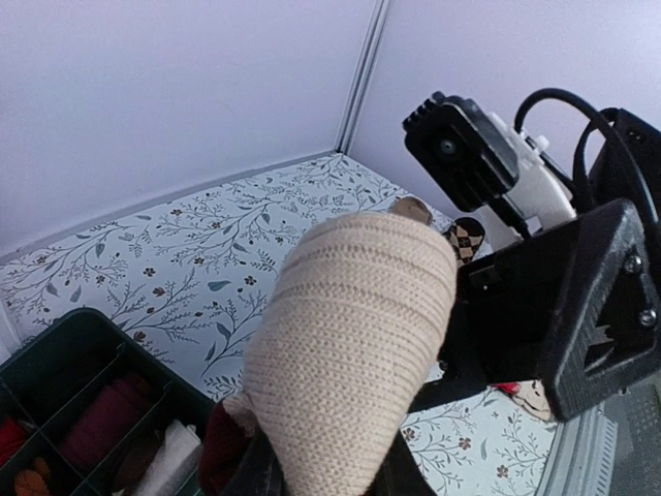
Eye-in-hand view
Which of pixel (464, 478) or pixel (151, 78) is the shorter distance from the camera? pixel (464, 478)
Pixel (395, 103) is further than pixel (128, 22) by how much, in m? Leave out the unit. 0.471
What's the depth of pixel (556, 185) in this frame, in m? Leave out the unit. 0.144
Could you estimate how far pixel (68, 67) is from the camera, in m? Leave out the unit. 0.339
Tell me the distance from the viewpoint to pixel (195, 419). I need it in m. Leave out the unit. 0.265
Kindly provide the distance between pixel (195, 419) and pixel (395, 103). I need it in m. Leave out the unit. 0.817
